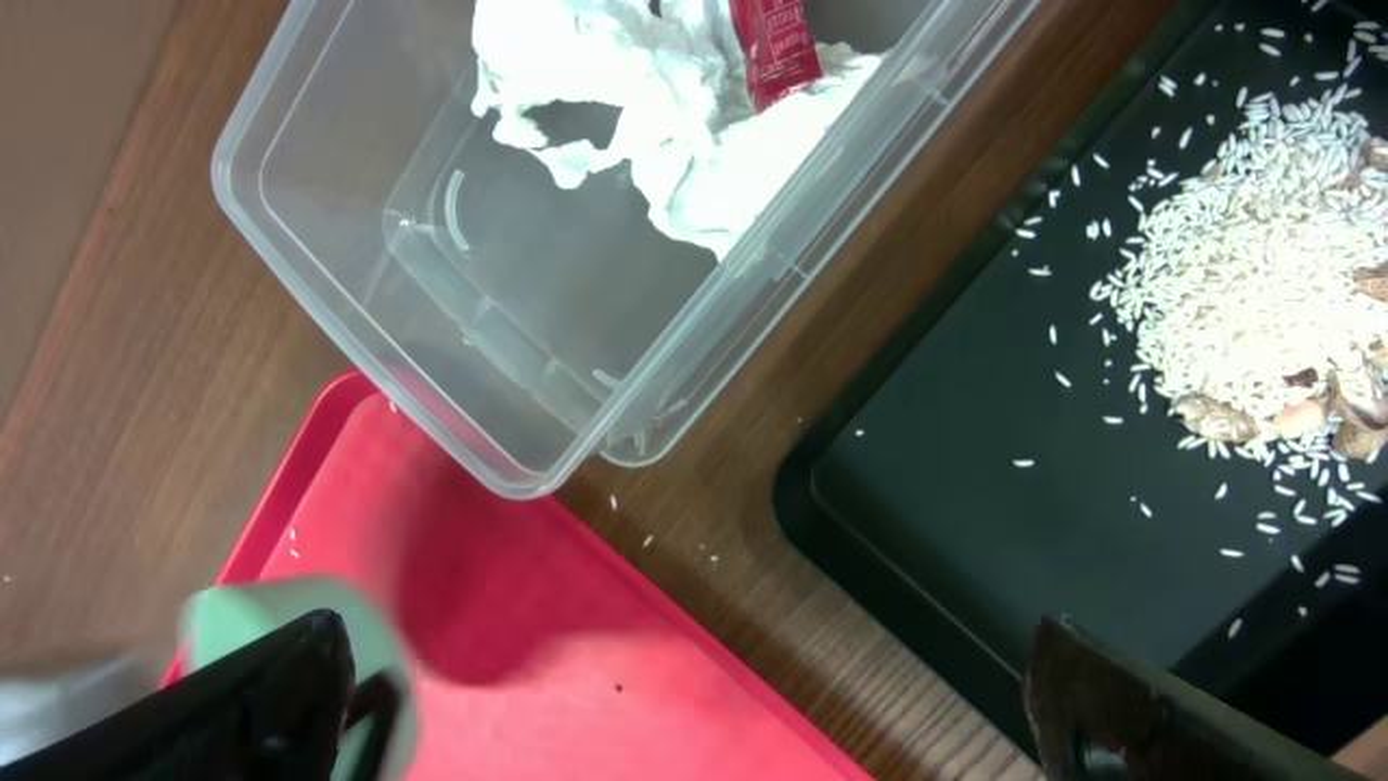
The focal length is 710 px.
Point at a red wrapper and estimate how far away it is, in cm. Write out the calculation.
Pixel: (773, 55)
Edge pixels: (747, 55), (811, 40)
Size in pixels = sqrt((811 - 747)^2 + (55 - 40)^2) = 66 px
Real size: about 2.4 cm
Depth = focal length * real size / size in pixels = 710 * 2.4 / 66 = 25.8 cm
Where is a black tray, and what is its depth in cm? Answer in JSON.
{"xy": [970, 543], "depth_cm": 27.9}
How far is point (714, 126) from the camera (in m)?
0.28
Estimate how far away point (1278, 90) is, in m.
0.24
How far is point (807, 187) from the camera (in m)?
0.20
